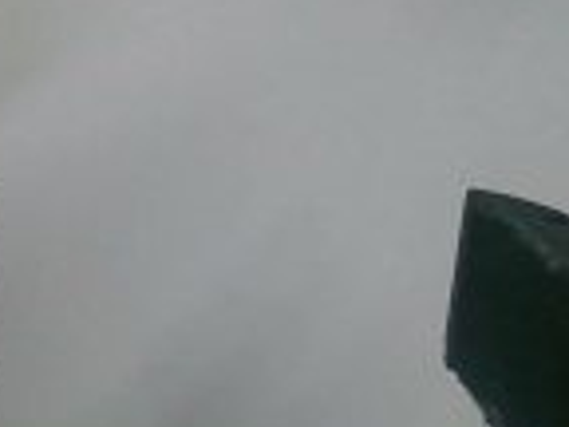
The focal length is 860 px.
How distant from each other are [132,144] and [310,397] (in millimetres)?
75

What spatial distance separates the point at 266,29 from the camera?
0.798 feet

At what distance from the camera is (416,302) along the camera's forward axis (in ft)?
0.67

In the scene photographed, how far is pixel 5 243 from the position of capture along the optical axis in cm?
18.9

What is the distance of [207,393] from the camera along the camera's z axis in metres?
0.18

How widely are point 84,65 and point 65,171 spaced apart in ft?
0.12

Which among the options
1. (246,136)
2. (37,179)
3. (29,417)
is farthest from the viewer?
(246,136)

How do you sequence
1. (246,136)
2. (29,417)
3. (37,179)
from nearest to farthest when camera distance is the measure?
(29,417), (37,179), (246,136)

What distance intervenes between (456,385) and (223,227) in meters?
0.06

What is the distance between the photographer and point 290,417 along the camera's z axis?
7.18 inches

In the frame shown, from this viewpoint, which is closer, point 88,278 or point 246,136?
point 88,278

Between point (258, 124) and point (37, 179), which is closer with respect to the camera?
point (37, 179)

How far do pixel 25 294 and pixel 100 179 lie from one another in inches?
1.39

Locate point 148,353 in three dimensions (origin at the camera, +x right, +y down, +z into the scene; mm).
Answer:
(-30, 30, 183)

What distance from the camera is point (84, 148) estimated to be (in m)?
0.21

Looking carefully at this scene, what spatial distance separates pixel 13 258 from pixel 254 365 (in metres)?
0.06

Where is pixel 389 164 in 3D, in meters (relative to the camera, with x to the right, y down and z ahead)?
(0.026, -0.013, 0.226)

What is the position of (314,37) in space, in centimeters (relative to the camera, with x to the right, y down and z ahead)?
(0.7, -4.9, 24.5)

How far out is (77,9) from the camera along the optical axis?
9.14 inches

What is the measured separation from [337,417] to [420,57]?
0.365 ft

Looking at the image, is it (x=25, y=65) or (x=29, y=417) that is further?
(x=25, y=65)

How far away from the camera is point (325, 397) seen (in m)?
0.19

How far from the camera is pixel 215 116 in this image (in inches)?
8.75
